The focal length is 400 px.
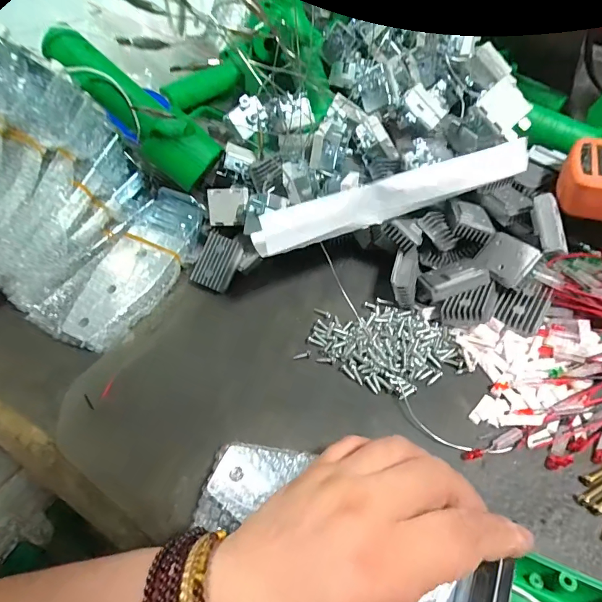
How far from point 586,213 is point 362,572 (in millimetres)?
310

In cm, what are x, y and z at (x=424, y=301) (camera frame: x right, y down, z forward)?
(10.1, 0.0, 32.8)

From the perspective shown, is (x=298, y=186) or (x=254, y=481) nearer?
(x=254, y=481)

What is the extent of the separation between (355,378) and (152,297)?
18.1cm

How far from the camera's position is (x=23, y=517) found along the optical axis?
0.950m

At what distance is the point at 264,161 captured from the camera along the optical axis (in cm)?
36.5

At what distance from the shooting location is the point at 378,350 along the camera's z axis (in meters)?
0.297

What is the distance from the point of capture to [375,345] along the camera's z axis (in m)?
0.300

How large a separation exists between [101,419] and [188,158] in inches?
8.49

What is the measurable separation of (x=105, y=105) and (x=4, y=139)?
8.4cm

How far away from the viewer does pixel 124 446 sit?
0.272m

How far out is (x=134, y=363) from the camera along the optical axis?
30.8cm

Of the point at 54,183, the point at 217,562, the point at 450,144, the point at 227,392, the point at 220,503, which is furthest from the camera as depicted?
the point at 450,144

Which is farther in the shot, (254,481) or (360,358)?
(360,358)

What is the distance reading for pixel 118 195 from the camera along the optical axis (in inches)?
14.64

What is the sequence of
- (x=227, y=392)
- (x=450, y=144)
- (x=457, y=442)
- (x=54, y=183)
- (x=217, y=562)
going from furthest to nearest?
(x=450, y=144) > (x=54, y=183) > (x=227, y=392) > (x=457, y=442) > (x=217, y=562)

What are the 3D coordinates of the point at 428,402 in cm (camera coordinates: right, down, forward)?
(8.6, 6.9, 27.5)

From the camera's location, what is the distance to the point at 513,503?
235 millimetres

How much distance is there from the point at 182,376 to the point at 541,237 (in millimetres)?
291

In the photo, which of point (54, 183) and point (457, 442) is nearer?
point (457, 442)

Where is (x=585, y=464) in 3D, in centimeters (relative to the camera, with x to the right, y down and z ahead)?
(17.1, 9.8, 24.3)

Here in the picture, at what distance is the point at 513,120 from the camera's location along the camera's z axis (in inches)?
13.19

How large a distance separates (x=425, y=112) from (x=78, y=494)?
1.302 feet
